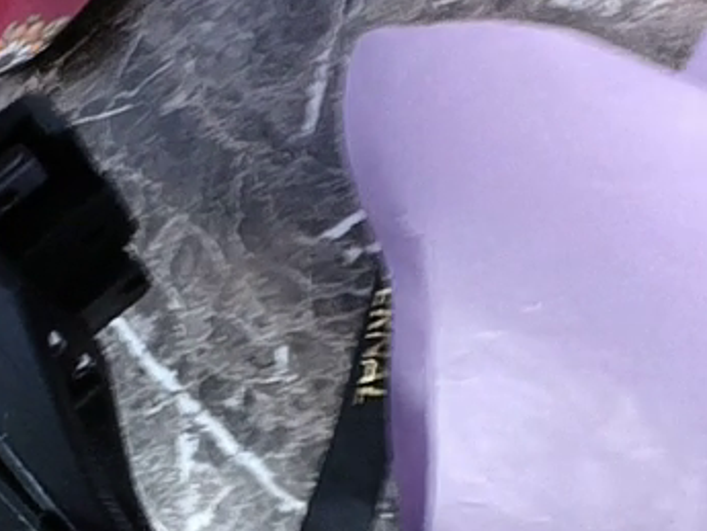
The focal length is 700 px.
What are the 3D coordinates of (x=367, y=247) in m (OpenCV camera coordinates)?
(0.006, -0.007, 0.278)

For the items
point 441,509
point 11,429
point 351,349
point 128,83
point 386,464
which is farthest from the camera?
point 128,83

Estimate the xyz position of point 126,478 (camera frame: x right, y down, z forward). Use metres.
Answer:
(-0.050, 0.047, 0.145)

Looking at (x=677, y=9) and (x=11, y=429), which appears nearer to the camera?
(x=11, y=429)

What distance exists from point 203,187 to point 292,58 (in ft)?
0.258

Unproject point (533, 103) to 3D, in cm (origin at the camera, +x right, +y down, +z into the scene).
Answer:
(3.8, -3.3, 14.0)

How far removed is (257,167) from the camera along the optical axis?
316 millimetres

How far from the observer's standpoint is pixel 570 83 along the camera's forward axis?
13.9 cm

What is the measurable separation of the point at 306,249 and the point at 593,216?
17.2 centimetres

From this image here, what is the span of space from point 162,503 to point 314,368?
83mm

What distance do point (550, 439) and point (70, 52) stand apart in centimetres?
41.0

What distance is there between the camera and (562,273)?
0.128m

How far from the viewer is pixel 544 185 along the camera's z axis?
0.134 metres

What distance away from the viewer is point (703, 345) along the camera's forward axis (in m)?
0.116

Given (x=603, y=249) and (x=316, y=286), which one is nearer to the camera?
(x=603, y=249)

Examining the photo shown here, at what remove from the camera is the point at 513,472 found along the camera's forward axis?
0.124 m

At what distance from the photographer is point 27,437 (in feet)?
0.368

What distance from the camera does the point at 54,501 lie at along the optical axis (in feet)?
0.372

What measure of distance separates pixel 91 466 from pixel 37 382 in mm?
19

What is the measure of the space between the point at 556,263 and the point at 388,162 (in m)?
0.049

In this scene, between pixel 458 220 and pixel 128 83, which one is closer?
pixel 458 220

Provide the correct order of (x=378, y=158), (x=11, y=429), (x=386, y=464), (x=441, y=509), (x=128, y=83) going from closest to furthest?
(x=11, y=429)
(x=441, y=509)
(x=378, y=158)
(x=386, y=464)
(x=128, y=83)

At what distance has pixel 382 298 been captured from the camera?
262 millimetres
